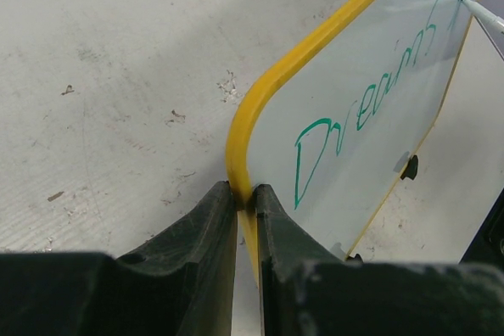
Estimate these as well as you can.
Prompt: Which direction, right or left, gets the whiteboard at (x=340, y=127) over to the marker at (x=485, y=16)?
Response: Right

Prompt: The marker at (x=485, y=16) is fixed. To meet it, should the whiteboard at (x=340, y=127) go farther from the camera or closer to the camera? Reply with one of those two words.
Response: Farther

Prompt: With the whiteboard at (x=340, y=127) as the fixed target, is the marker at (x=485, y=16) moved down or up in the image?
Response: Down

